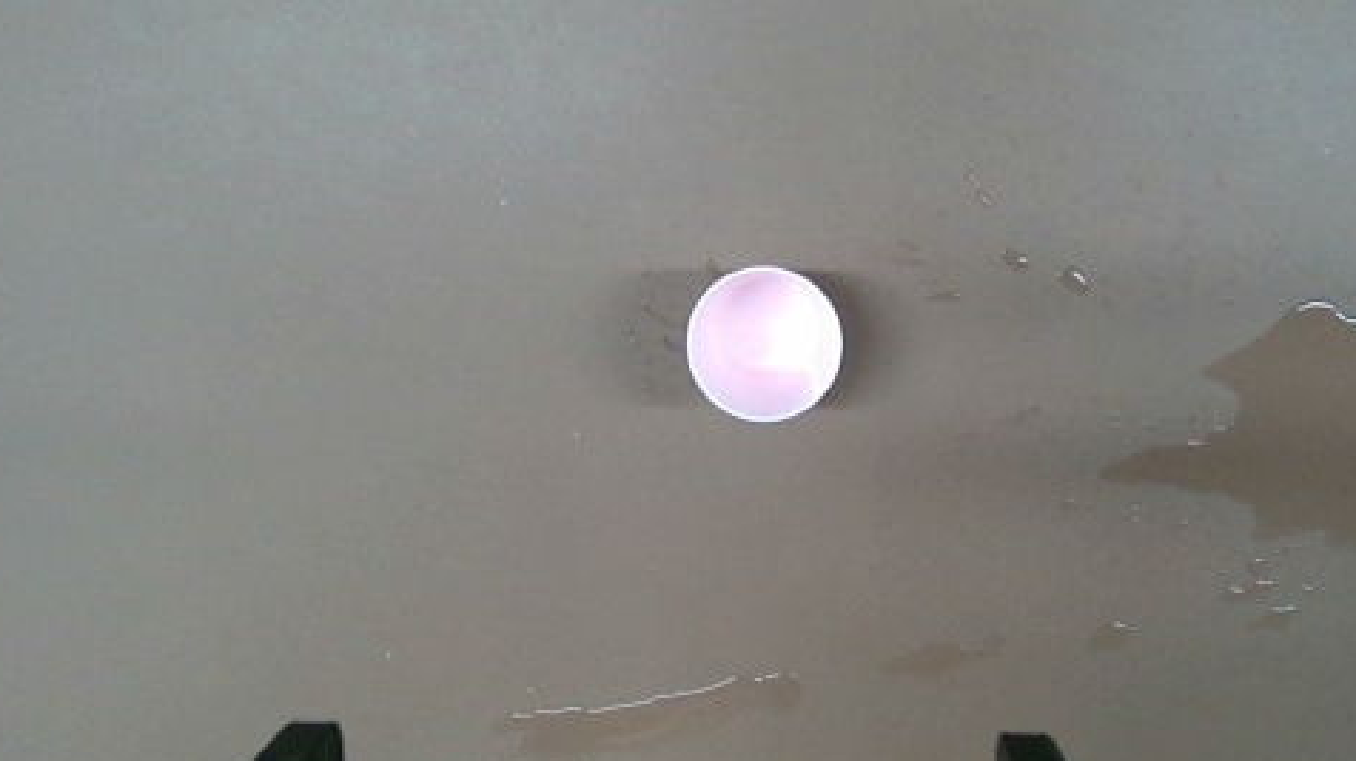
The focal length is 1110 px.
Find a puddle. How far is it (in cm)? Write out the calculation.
Position in the image: (1331, 386)
Edge pixels: (1267, 536), (1341, 314)
Apparent size = √((1341 − 1267)² + (536 − 314)²) = 234 px
Physical size ≈ 13.3 cm
Distance from the camera = focal length × physical size ÷ apparent size = 1110 × 13.3 ÷ 234 = 63.1 cm
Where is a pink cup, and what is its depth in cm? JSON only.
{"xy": [767, 343], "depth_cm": 62.2}
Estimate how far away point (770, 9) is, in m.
0.589
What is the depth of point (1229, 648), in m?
0.654
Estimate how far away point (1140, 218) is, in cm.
60.4
